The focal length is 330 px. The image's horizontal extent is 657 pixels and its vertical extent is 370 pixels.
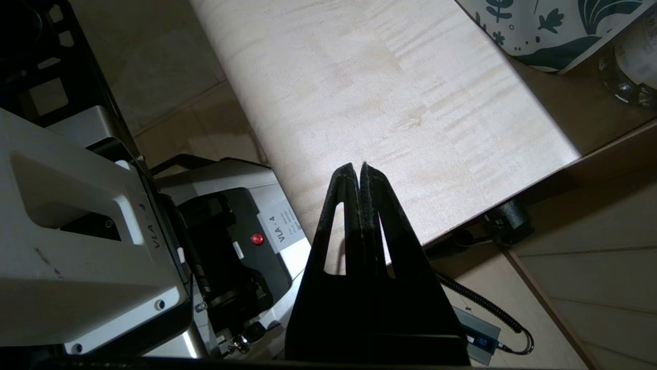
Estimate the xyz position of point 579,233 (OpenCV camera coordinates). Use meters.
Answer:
(0.471, 0.096, 0.623)

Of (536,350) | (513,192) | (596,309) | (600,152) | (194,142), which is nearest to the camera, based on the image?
(600,152)

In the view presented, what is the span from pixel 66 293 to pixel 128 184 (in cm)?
17.6

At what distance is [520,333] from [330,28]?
3.240ft

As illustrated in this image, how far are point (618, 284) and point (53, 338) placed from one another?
851 mm

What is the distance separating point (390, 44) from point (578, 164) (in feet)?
0.553

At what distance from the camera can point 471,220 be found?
24.2 centimetres

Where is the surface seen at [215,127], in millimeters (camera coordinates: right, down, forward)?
(-392, -189, 1128)

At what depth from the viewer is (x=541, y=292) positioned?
897 millimetres

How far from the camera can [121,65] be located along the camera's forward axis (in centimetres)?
122.8

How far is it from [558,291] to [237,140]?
1013mm

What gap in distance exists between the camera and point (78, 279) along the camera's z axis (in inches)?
9.29

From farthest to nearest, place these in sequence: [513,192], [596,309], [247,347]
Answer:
1. [596,309]
2. [247,347]
3. [513,192]

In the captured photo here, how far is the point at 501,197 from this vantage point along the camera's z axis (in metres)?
0.242

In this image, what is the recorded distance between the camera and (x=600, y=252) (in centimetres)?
60.0

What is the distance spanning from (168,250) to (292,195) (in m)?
0.228

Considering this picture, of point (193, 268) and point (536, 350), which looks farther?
point (536, 350)

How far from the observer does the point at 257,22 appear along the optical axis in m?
0.293

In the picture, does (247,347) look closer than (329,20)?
No

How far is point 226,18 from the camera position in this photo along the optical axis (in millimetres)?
299

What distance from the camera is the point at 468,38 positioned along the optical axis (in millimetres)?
277

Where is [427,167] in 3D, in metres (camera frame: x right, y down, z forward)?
(0.073, -0.011, 0.251)

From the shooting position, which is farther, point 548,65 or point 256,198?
point 256,198
